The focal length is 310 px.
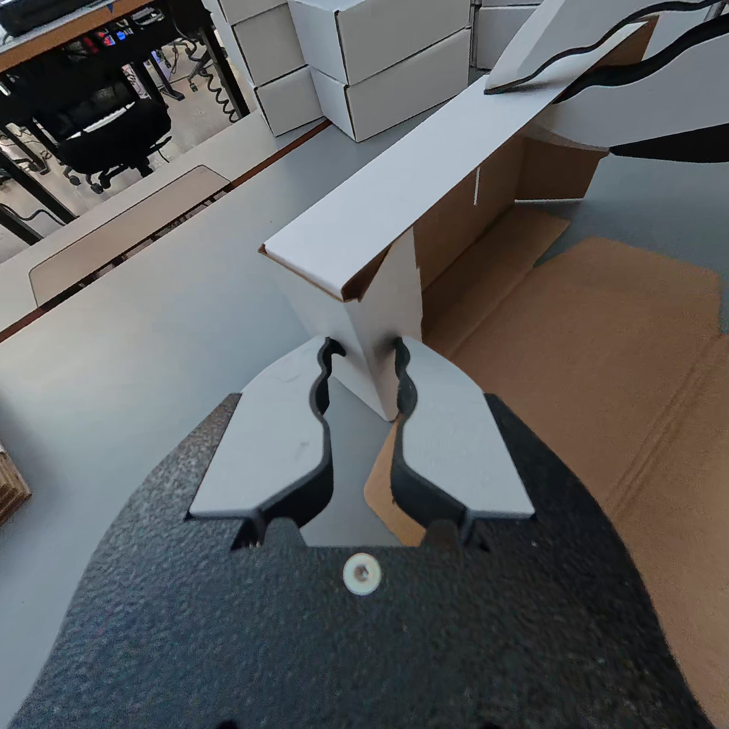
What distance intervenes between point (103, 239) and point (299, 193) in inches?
10.02

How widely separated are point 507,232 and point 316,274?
0.202 m

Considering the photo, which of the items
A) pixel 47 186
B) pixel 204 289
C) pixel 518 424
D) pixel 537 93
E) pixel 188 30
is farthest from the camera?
pixel 47 186

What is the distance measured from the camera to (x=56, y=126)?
1.512m

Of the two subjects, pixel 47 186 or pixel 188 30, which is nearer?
pixel 188 30

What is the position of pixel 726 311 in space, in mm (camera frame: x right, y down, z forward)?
(204, -30, 172)

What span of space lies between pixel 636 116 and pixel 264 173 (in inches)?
14.52

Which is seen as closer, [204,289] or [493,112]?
[493,112]

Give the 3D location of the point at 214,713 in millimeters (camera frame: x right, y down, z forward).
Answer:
(-18, 42, 37)

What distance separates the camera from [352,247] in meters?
0.102

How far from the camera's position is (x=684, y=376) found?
160 millimetres

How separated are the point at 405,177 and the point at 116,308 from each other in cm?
31.4

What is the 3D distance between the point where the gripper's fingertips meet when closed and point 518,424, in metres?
0.079

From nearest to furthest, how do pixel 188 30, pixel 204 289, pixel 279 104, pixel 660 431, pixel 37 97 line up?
pixel 660 431, pixel 204 289, pixel 279 104, pixel 37 97, pixel 188 30

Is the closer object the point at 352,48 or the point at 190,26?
the point at 352,48

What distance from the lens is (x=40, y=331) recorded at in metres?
0.306

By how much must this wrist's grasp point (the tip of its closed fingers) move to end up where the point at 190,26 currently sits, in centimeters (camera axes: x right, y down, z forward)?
(-64.9, -124.6, 99.5)

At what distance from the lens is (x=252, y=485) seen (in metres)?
0.066

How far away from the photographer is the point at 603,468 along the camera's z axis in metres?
0.148

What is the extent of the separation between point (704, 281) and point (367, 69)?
344 millimetres

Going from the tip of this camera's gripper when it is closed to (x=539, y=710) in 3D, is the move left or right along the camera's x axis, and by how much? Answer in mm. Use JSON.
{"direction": "right", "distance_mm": 21}

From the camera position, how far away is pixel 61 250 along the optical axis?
38.6 centimetres

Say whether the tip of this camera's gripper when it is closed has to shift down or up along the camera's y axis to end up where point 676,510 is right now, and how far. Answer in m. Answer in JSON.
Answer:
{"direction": "down", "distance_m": 0.075}

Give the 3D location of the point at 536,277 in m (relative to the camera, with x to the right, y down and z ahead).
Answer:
(0.119, -0.060, 0.211)

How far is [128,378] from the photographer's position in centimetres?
24.8

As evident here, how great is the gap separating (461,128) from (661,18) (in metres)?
0.311

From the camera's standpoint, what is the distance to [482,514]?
0.062m
